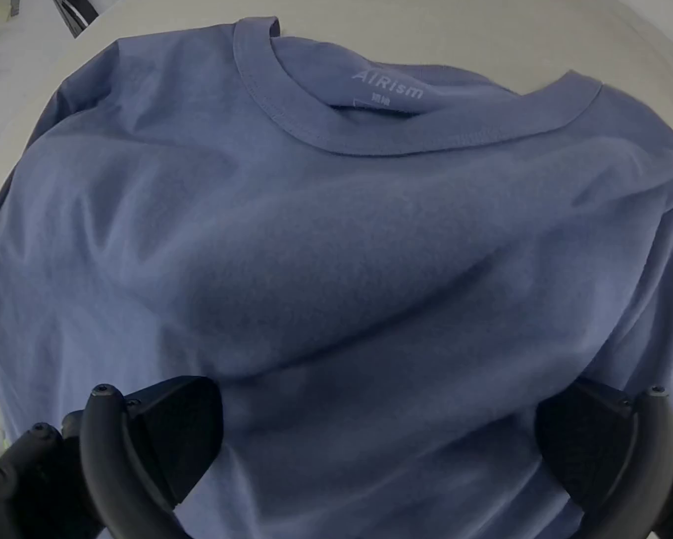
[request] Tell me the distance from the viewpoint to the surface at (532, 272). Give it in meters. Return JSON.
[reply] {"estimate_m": 0.067}
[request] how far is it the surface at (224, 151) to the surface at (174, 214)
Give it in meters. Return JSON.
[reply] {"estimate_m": 0.029}
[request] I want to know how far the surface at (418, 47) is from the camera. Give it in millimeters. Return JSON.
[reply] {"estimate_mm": 103}
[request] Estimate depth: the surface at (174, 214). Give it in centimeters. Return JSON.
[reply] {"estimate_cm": 9.1}
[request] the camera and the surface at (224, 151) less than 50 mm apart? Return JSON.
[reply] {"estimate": false}
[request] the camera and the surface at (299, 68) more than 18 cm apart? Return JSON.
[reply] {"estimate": false}
